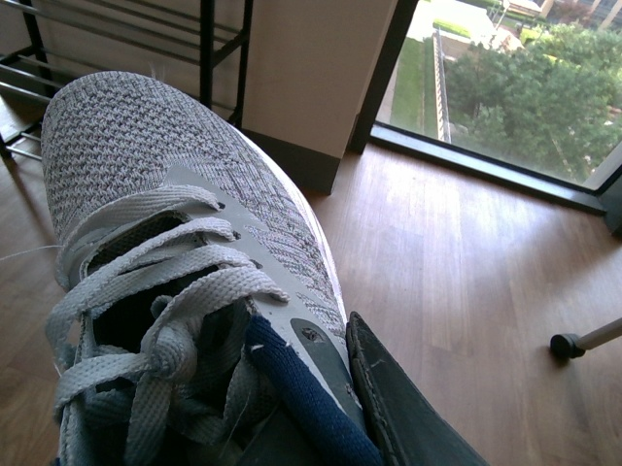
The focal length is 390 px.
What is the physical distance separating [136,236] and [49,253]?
2.562 feet

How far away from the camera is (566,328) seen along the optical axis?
868 millimetres

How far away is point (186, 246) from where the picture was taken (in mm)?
102

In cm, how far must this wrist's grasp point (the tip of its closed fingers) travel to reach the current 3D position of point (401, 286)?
78.4

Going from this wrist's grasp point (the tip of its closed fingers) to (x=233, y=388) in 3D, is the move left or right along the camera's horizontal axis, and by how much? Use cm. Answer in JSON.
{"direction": "left", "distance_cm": 2.4}

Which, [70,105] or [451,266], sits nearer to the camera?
[70,105]

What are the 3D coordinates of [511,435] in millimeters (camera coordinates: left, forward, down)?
(-354, 677, 350)

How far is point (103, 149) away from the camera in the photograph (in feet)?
0.47

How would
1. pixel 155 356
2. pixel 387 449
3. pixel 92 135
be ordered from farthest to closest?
pixel 92 135 > pixel 155 356 > pixel 387 449

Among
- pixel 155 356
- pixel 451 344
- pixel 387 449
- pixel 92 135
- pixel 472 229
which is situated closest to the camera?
pixel 387 449

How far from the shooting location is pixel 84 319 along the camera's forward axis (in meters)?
0.10

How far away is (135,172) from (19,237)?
794 mm

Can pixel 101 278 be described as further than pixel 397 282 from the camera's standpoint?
No

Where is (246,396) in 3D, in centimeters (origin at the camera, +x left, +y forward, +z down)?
(1.4, 8.1, 3.3)

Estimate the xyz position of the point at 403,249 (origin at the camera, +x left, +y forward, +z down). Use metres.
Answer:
(-0.225, 0.944, 0.030)

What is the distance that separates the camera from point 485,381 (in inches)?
28.94

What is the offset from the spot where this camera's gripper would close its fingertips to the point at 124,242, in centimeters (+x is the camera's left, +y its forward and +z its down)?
(6.4, 1.7, -2.1)

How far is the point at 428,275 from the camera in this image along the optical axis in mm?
899

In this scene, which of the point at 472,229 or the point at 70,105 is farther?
the point at 472,229

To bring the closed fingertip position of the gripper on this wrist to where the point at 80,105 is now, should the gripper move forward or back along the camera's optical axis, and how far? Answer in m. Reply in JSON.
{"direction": "forward", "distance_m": 0.054}

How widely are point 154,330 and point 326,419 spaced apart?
0.04 meters

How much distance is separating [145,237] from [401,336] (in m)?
0.71

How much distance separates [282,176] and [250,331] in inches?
3.69

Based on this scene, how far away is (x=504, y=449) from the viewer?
2.160 ft

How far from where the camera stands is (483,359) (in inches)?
30.20

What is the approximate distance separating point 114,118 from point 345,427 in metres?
0.14

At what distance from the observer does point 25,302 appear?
67.8cm
